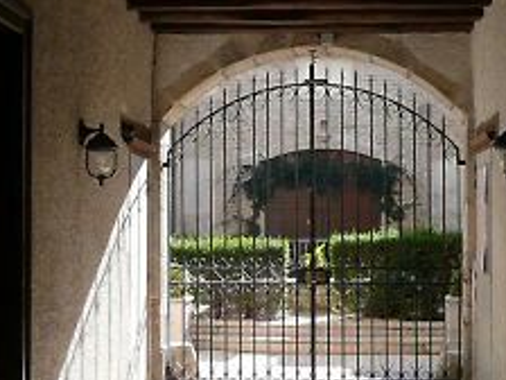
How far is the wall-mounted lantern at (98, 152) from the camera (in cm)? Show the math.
Edge pixels: (83, 119), (100, 185)
Real size ≈ 37.8 cm
Apparent size = √((100 - 83)² + (185 - 119)²) = 68 px
Focal length ≈ 1030 px
Distance = focal length × real size / apparent size = 1030 × 37.8 / 68 = 572.6 cm
